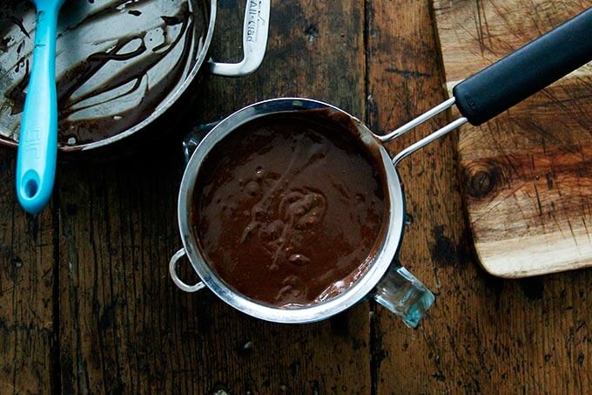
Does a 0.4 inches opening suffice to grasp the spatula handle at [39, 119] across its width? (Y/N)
N

